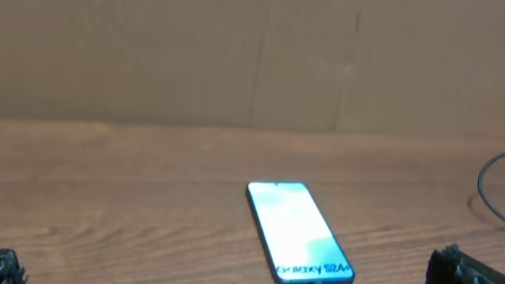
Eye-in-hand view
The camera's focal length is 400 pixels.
With the gripper as reference, the phone sits to the right.
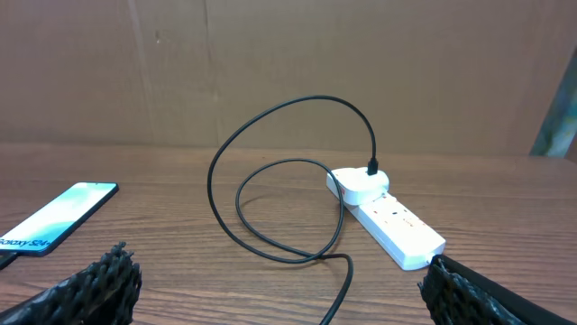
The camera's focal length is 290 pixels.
With the gripper as reference, the phone sits to the left.
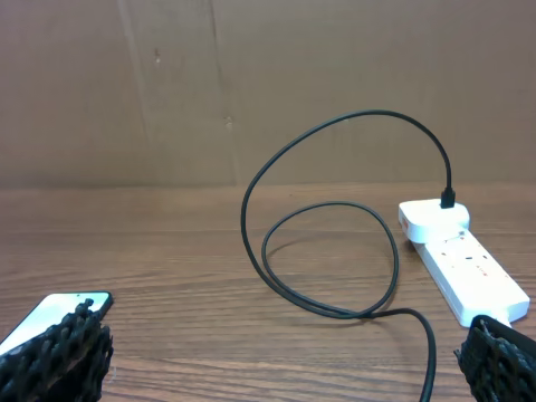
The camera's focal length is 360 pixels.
With the gripper as reference, the phone sits to the left.
